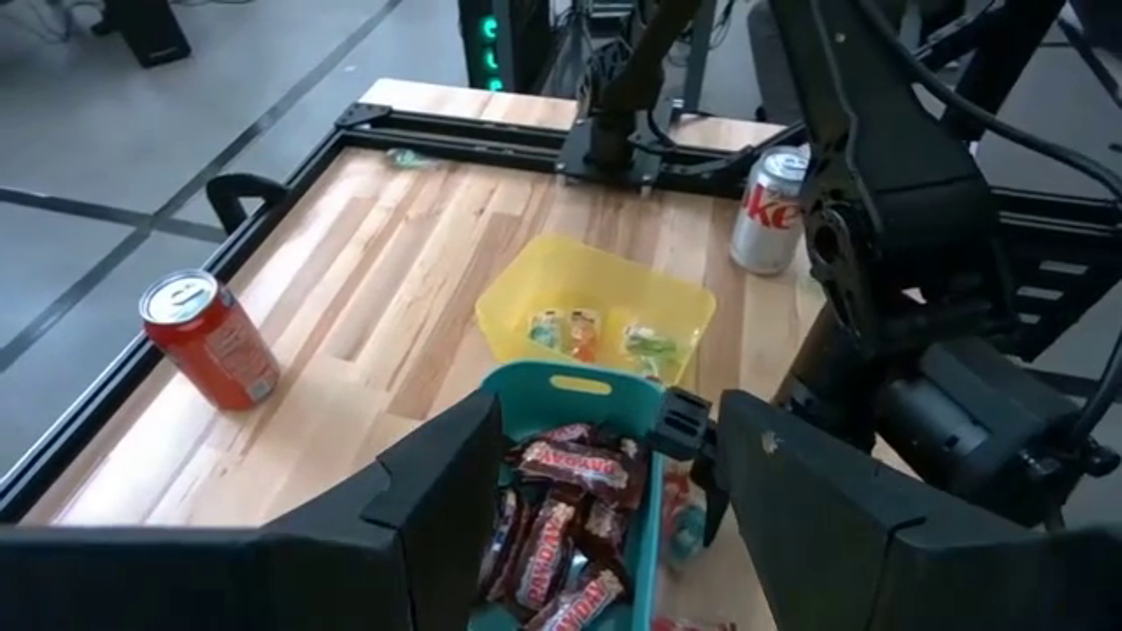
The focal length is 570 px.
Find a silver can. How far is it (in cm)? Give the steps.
Location: (768, 218)
Edge pixels: (755, 271), (792, 147)
Size in the image = √((792 − 755)² + (271 − 147)²) = 129 px
Physical size ≈ 12.9 cm
Distance from the camera = focal length × physical size / size in the image = 570 × 12.9 / 129 = 57.0 cm
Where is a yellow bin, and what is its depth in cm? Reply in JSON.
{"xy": [563, 277], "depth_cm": 57.4}
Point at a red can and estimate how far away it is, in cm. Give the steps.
Location: (200, 326)
Edge pixels: (159, 281), (264, 396)
Size in the image = √((264 − 159)² + (396 − 281)²) = 156 px
Physical size ≈ 12.7 cm
Distance from the camera = focal length × physical size / size in the image = 570 × 12.7 / 156 = 46.4 cm
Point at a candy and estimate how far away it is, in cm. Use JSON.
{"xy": [582, 603], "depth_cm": 37.1}
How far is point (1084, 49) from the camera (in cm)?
275.9
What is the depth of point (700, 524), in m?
0.430
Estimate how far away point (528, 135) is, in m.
0.770
